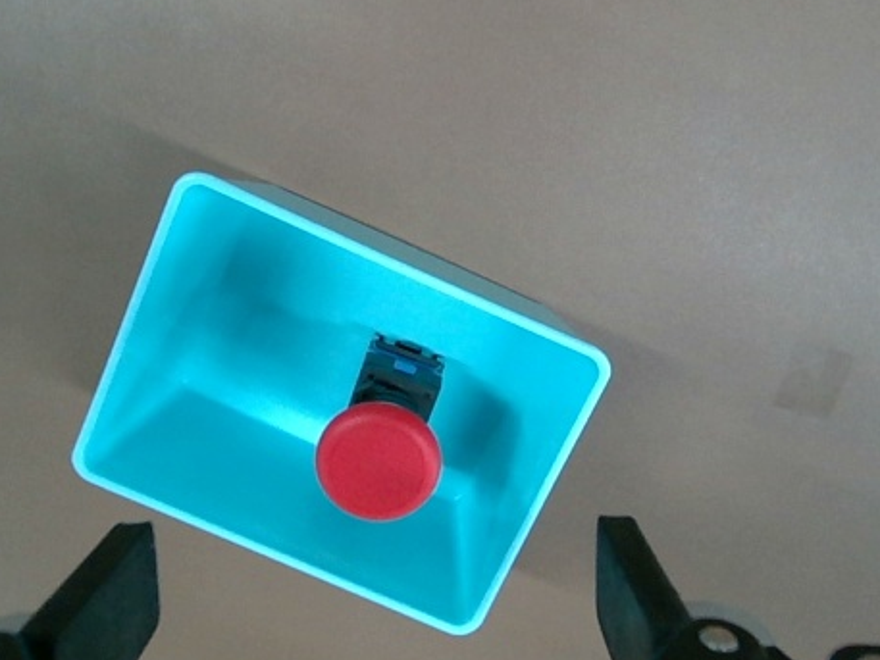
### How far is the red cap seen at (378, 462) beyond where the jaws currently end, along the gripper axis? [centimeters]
Roughly 6.2 cm.

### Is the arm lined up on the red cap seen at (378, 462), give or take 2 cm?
yes

